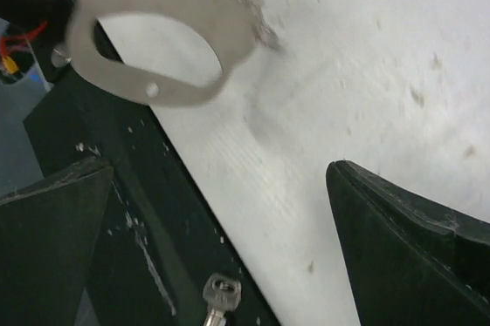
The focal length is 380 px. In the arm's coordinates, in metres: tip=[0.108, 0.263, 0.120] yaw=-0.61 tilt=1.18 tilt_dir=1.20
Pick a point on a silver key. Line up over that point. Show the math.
Silver key: pixel (223, 288)
Spot straight below the gripper: (308, 182)
Offset right in the picture ≈ -0.064 m
Offset up in the picture ≈ -0.071 m
Picture right, in the arm's axes = (cos(yaw), sin(yaw)) = (cos(-0.61), sin(-0.61)) = (0.820, -0.573)
Picture up, in the arm's axes = (-sin(yaw), cos(yaw)) = (0.573, 0.820)
Move = offset right × picture right + offset up × picture up = -0.064 × (0.820, -0.573) + (-0.071) × (0.573, 0.820) = (-0.093, -0.022) m
Goal = tip + move = (0.108, 0.263) + (-0.093, -0.022) = (0.015, 0.241) m
Length of the move = √((-0.093)² + (-0.022)²) = 0.096 m
Lined up to begin with (within 0.02 m)? 0.096 ≥ 0.02, so no
